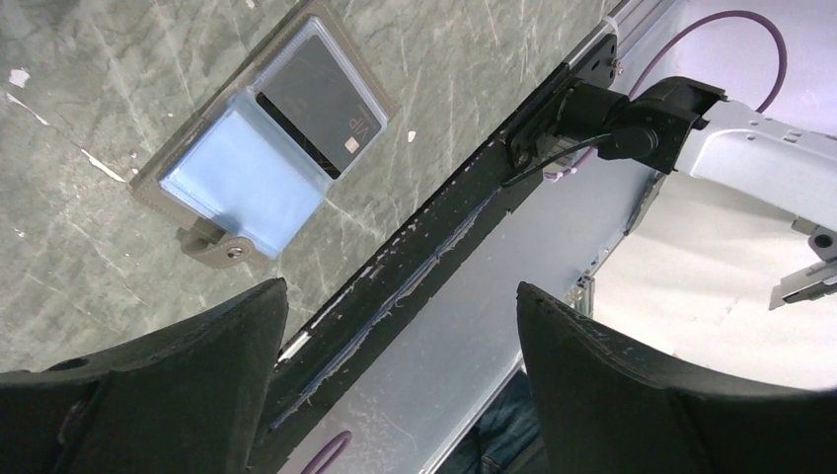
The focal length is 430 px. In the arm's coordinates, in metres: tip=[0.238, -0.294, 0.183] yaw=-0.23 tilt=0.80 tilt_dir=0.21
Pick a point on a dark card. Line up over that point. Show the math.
Dark card: pixel (309, 98)
Where the gripper would land: (222, 157)
Offset right in the picture ≈ 0.060 m
Offset up in the picture ≈ 0.024 m
Picture right, in the arm's axes = (cos(yaw), sin(yaw)) = (cos(-0.23), sin(-0.23)) = (0.974, -0.228)
Picture up, in the arm's axes = (-sin(yaw), cos(yaw)) = (0.228, 0.974)
Move = offset right * picture right + offset up * picture up = 0.060 * (0.974, -0.228) + 0.024 * (0.228, 0.974) = (0.064, 0.010) m
New position = tip + move = (0.238, -0.294) + (0.064, 0.010) = (0.302, -0.284) m
Length of the move = sqrt(0.064^2 + 0.010^2) = 0.065 m
Already lined up (within 0.02 m)? 0.065 >= 0.02, so no
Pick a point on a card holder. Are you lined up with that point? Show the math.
Card holder: pixel (239, 177)
Where the gripper would land: (222, 157)
Offset right in the picture ≈ 0.008 m
Offset up in the picture ≈ -0.015 m
Picture right, in the arm's axes = (cos(yaw), sin(yaw)) = (cos(-0.23), sin(-0.23)) = (0.974, -0.228)
Picture up, in the arm's axes = (-sin(yaw), cos(yaw)) = (0.228, 0.974)
Move = offset right * picture right + offset up * picture up = 0.008 * (0.974, -0.228) + (-0.015) * (0.228, 0.974) = (0.004, -0.016) m
New position = tip + move = (0.238, -0.294) + (0.004, -0.016) = (0.242, -0.310) m
Length of the move = sqrt(0.004^2 + (-0.016)^2) = 0.016 m
Lined up (within 0.02 m)? 0.016 < 0.02, so yes
